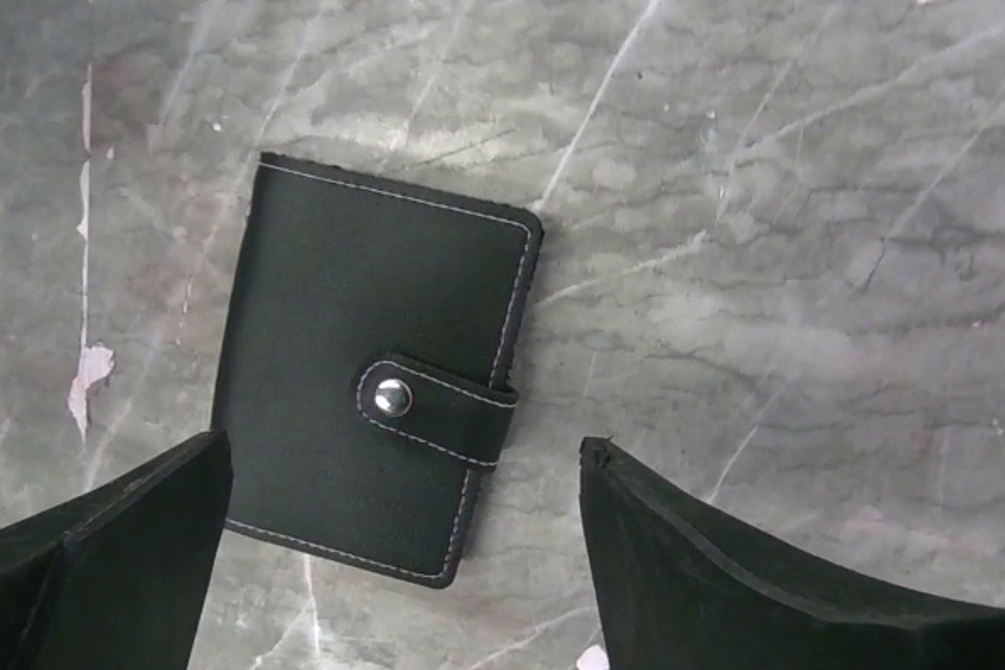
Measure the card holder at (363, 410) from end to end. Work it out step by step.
Real size ≈ 10.4 cm
Endpoints: (329, 558), (408, 184)
Size in pixels = √((408 − 329)² + (558 − 184)²) = 382 px
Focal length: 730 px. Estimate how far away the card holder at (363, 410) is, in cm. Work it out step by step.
Distance from the camera = focal length × real size / size in pixels = 730 × 10.4 / 382 = 19.9 cm
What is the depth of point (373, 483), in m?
0.196
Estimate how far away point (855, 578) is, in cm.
7.8
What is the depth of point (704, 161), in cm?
17.4
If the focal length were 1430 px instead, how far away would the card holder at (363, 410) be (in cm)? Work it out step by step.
Distance from the camera = focal length × real size / size in pixels = 1430 × 10.4 / 382 = 38.9 cm
